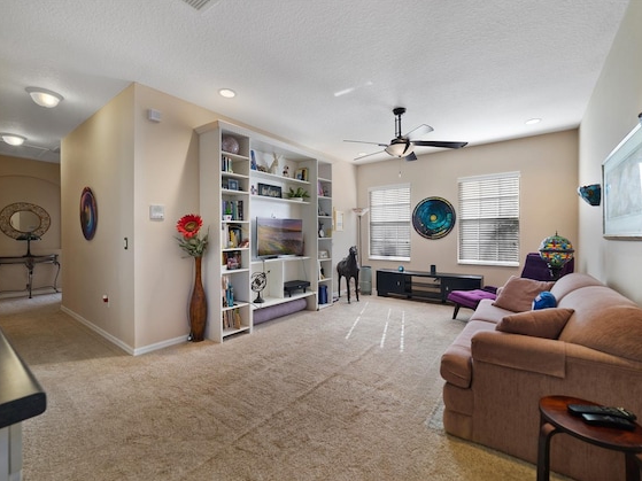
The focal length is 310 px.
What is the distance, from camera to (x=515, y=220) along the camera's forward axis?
5.23m

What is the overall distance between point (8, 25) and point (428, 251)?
6.11 meters

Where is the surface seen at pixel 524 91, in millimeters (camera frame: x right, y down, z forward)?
(2272, -1668, 3432)

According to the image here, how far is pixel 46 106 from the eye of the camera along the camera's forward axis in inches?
139

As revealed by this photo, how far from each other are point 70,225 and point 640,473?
6358 millimetres

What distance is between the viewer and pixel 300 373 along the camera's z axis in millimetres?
2833

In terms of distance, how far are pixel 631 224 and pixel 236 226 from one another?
3812 millimetres

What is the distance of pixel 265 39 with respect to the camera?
2533 millimetres

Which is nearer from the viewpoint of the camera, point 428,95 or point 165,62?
point 165,62

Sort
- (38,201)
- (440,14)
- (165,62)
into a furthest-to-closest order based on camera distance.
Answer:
(38,201)
(165,62)
(440,14)

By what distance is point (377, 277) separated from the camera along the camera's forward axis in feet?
20.5

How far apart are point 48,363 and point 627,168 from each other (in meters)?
5.15

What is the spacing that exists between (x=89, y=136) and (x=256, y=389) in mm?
4049

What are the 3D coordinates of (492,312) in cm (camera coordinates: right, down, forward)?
(176, 75, 318)

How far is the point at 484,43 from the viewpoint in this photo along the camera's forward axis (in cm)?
256

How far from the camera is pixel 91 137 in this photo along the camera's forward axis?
415cm

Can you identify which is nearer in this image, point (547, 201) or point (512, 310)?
point (512, 310)

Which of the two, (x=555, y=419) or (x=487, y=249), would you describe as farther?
(x=487, y=249)

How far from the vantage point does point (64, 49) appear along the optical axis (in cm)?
270

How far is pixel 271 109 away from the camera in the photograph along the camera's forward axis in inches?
157

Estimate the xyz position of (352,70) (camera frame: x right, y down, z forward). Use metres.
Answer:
(0.30, -1.64, 2.99)

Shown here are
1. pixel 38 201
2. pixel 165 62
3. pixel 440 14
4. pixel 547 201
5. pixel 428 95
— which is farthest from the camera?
pixel 38 201

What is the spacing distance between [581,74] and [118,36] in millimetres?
4246
